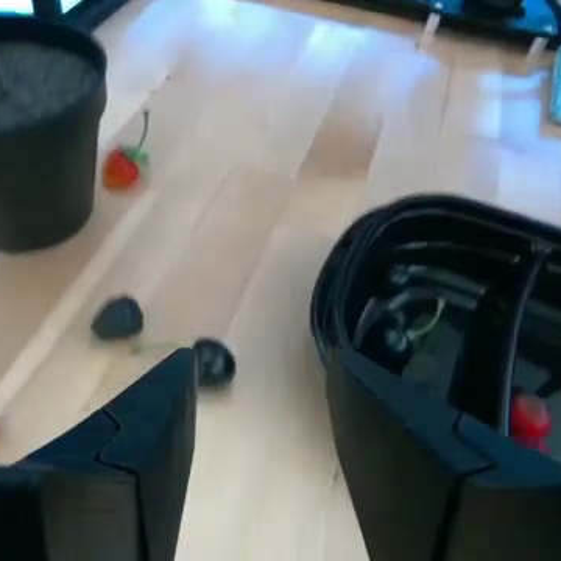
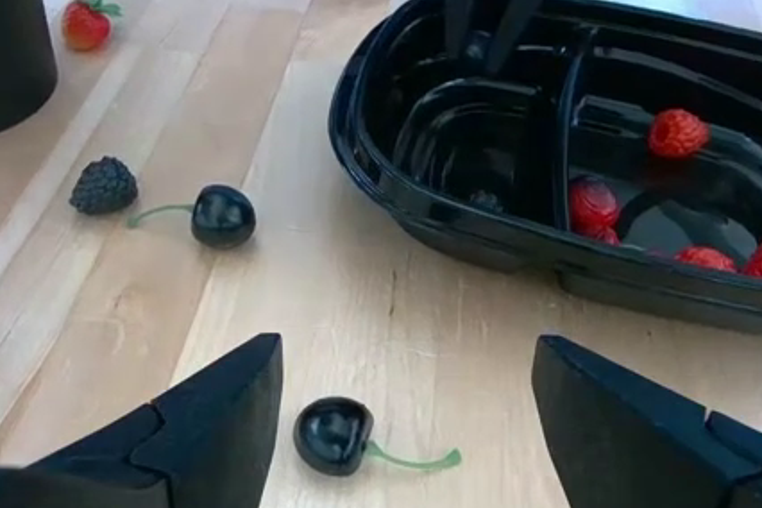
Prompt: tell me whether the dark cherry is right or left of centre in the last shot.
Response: left

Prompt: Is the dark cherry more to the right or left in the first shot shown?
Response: left

